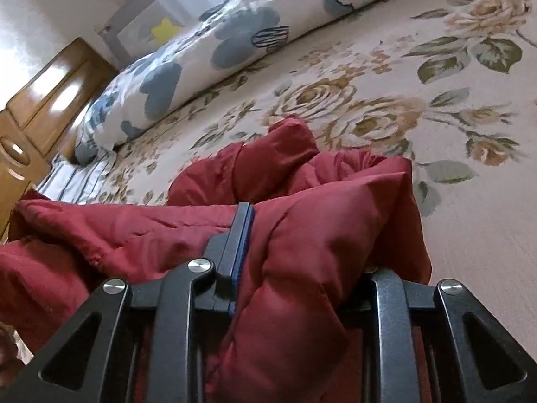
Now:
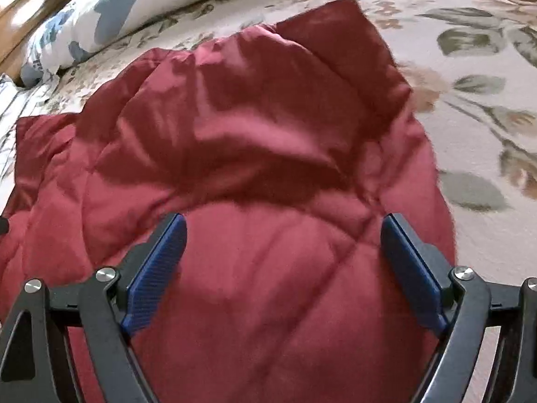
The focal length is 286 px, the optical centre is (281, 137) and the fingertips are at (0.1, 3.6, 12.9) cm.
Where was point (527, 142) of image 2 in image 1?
[486, 129]
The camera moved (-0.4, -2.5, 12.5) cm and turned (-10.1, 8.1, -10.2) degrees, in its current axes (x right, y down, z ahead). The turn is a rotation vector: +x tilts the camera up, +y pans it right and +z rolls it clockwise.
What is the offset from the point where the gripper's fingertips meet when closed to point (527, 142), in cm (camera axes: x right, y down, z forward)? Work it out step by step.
In image 1: (486, 129)
Lens distortion: too large to triangulate
Depth by eye ≈ 17.1 cm
Right of the camera ≈ 20.3 cm
Down from the camera ≈ 0.4 cm
Offset = (right, down, depth) - fingertips = (20.3, 0.4, 17.1) - (0.1, 3.6, 12.9) = (20.2, -3.2, 4.2) cm
Between the fingers? no
